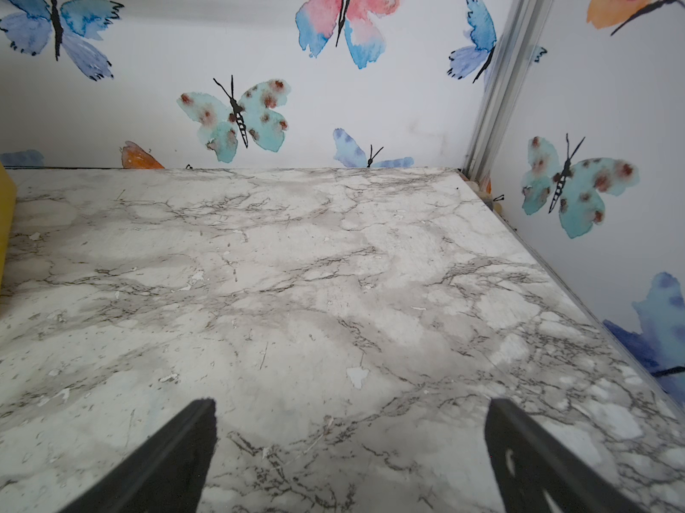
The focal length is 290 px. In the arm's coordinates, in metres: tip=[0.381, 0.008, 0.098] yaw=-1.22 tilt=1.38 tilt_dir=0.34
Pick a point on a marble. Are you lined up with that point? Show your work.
Marble: pixel (342, 302)
Where the gripper would land if it went straight down: (332, 503)
Gap right in the picture ≈ 0.004 m
Gap up in the picture ≈ 0.128 m
Picture right, in the arm's axes = (cos(yaw), sin(yaw)) = (cos(-1.22), sin(-1.22)) = (0.344, -0.939)
Picture up, in the arm's axes = (-sin(yaw), cos(yaw)) = (0.939, 0.344)
Move = gap right × picture right + gap up × picture up = 0.004 × (0.344, -0.939) + 0.128 × (0.939, 0.344) = (0.122, 0.040) m
Target = tip + move = (0.381, 0.008) + (0.122, 0.040) = (0.503, 0.048) m
Length of the move = √(0.122² + 0.040²) = 0.128 m
Lined up (within 0.02 m)? 0.128 ≥ 0.02, so no
